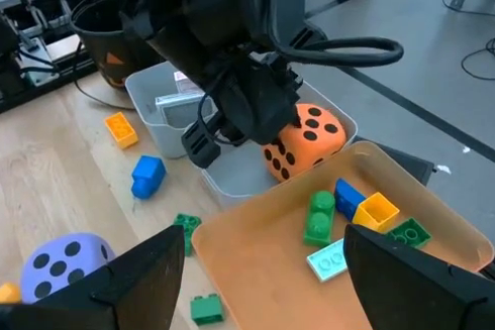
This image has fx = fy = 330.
Q: how far are the fingertips from the small grey plastic bin at pixel (x=235, y=180)? Answer in centimetres. Answer in a sentence. The distance from the fingertips to the small grey plastic bin at pixel (x=235, y=180) is 36.4 centimetres.
